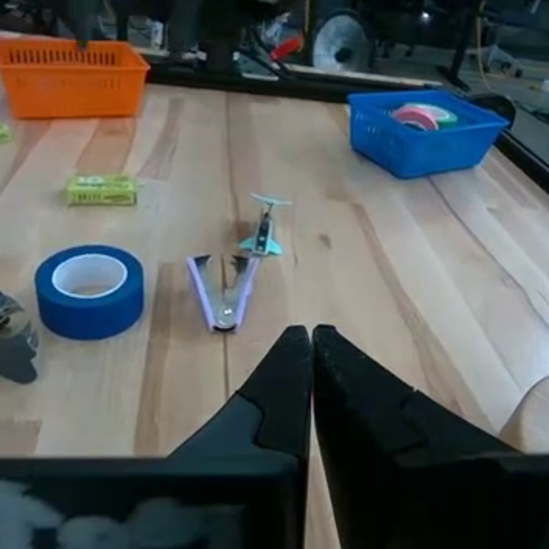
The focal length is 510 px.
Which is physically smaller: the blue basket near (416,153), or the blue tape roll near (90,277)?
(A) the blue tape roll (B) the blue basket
(A) the blue tape roll
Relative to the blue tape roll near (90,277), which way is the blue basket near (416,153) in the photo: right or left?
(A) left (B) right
(B) right
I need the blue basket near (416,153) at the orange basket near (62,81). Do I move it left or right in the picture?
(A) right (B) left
(B) left
